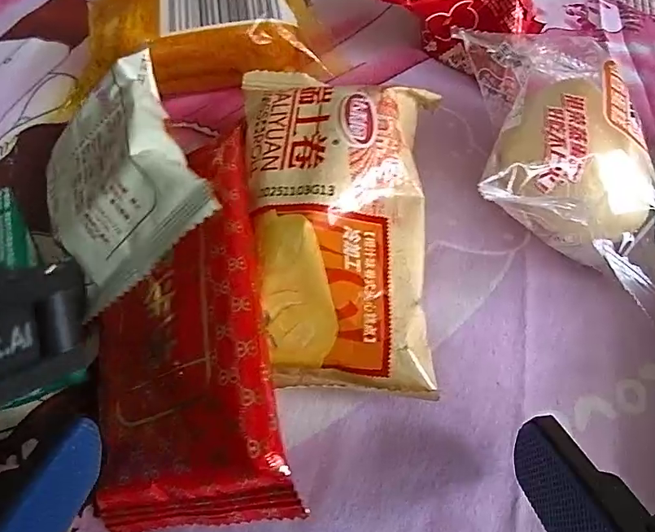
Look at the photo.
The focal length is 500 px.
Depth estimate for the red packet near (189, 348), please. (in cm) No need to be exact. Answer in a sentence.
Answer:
Its depth is about 11 cm.
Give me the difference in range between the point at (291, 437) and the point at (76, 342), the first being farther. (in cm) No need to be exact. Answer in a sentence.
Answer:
That's about 4 cm.
